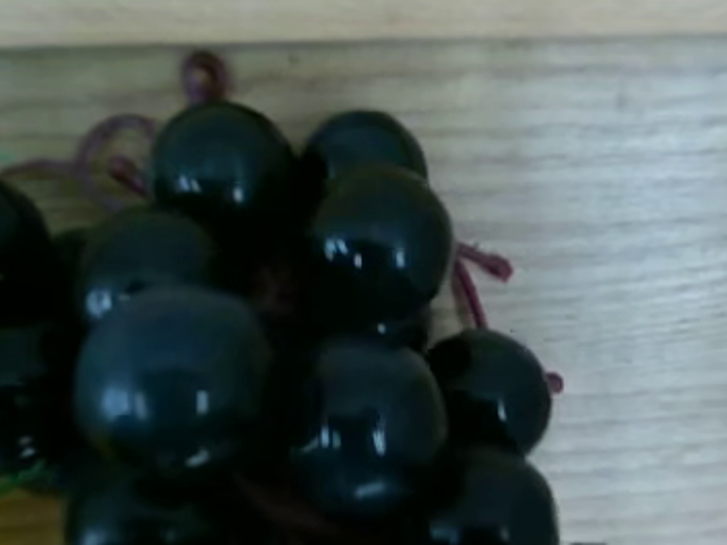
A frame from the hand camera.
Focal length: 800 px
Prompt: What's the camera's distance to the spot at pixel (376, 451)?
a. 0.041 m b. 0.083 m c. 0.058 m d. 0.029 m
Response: b

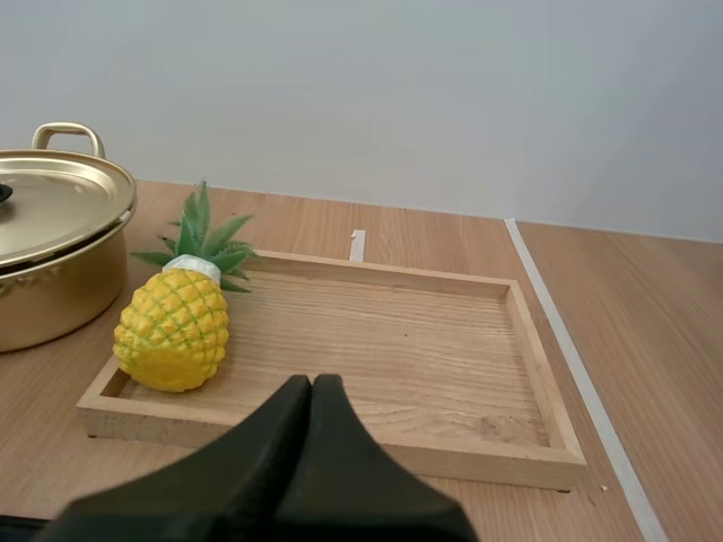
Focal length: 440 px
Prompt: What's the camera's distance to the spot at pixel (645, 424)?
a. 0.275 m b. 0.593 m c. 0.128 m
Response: a

